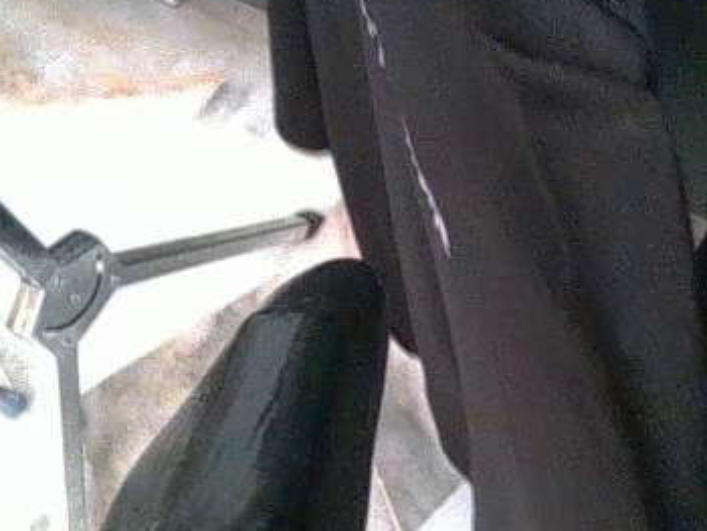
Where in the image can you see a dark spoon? Not in this picture.
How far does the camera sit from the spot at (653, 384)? 6.8 cm.
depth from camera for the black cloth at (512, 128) 7.8 cm.
